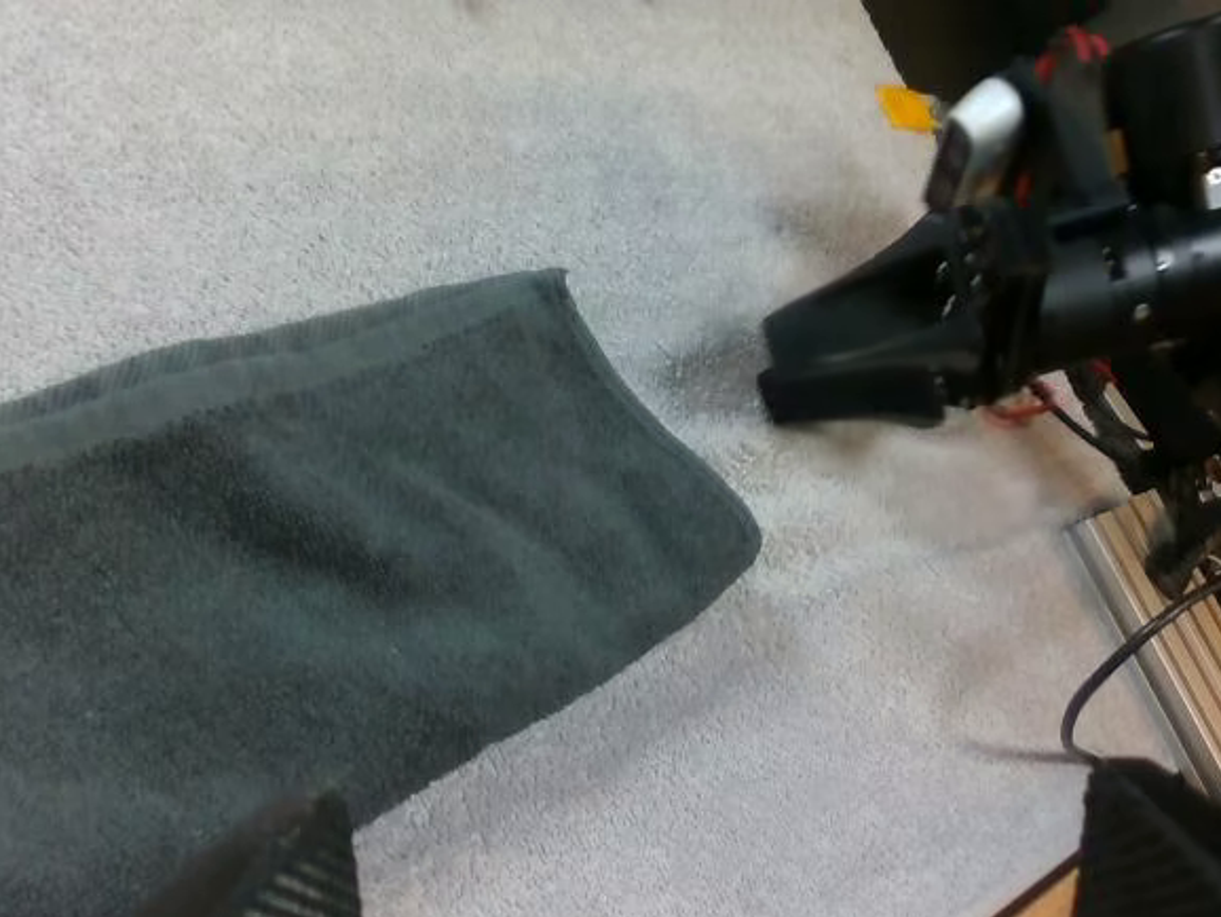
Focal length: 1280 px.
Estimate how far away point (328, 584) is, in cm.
38.6
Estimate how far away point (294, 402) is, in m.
0.406
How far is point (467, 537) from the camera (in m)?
0.423
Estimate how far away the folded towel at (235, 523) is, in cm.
38.0
